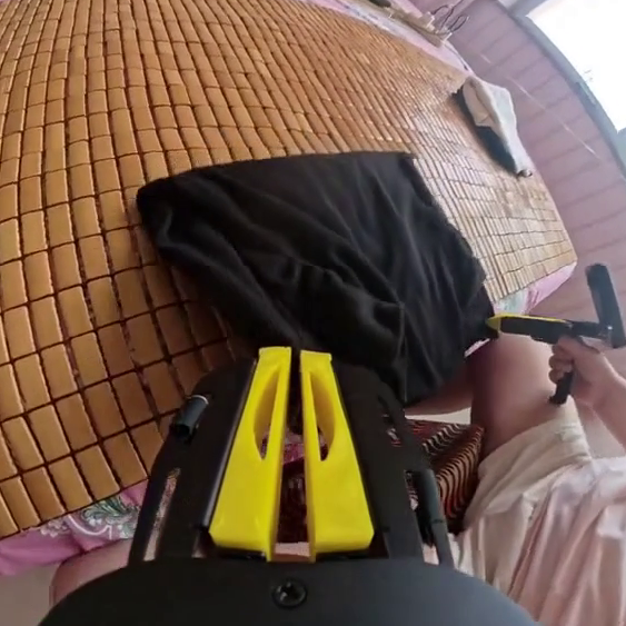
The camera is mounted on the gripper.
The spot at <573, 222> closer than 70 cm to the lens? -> No.
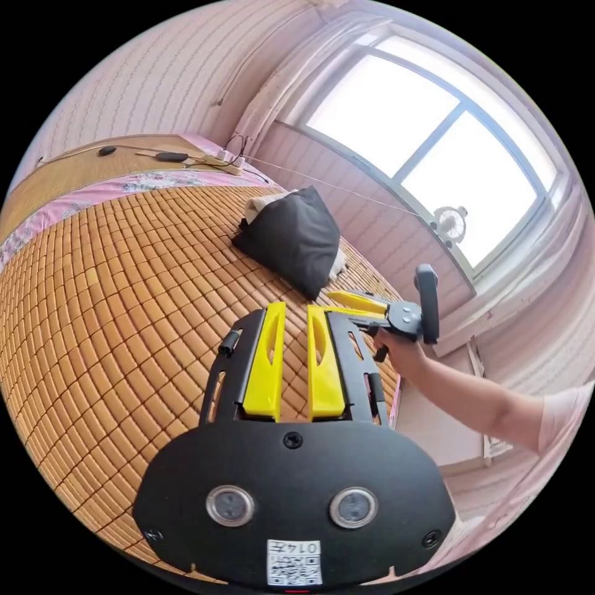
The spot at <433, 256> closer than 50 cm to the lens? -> No.
